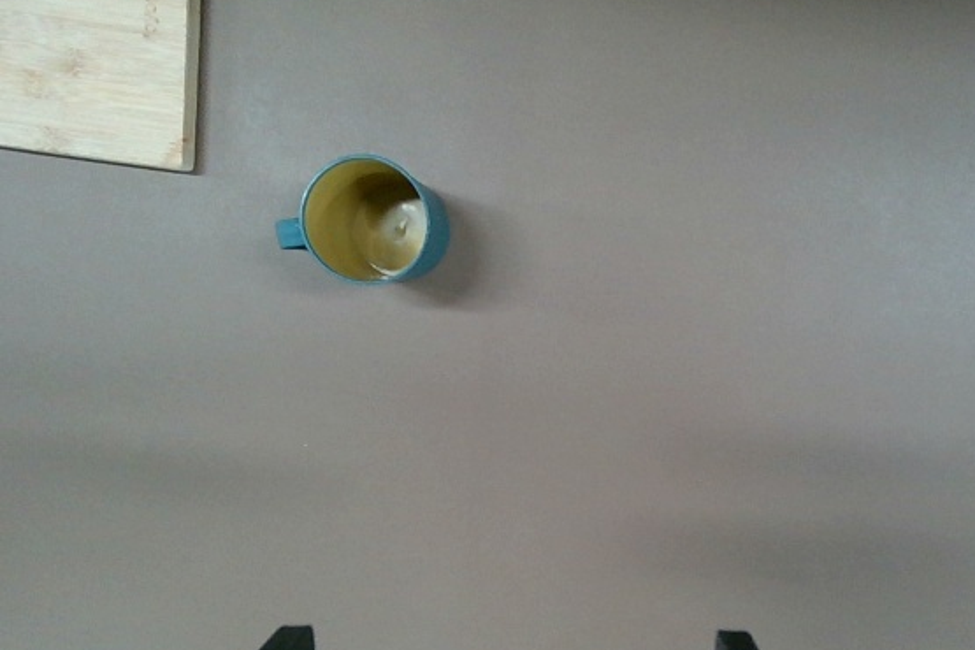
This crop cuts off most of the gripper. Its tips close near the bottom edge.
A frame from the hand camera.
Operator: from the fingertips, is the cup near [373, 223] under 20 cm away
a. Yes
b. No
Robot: b
